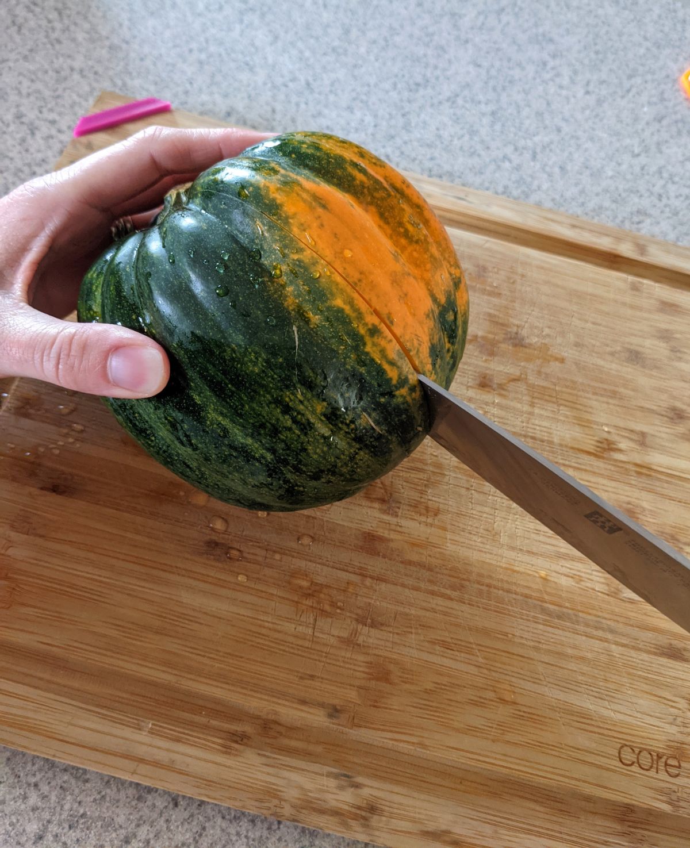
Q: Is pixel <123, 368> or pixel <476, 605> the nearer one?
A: pixel <123, 368>
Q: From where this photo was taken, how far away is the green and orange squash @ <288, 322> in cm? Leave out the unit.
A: 32.5
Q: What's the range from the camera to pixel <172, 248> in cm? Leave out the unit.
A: 33.6
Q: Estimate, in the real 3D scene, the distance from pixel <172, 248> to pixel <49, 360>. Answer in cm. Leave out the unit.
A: 5.5
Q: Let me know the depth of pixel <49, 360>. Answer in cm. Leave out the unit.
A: 34.7
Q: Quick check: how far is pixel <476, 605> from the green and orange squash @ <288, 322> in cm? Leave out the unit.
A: 13.6
